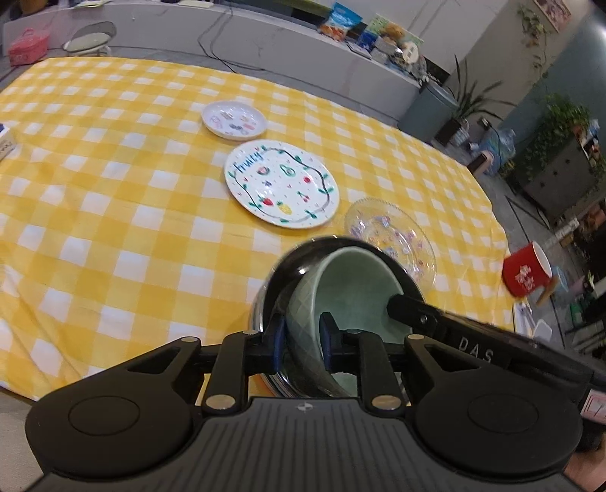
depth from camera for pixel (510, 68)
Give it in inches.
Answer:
52.1
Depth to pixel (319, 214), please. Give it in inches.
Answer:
12.3
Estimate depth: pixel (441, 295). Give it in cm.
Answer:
34.0
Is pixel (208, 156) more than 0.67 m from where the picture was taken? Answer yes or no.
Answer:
No.
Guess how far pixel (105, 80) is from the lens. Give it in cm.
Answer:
31.5
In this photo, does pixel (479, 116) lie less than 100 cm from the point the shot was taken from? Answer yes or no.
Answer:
No.
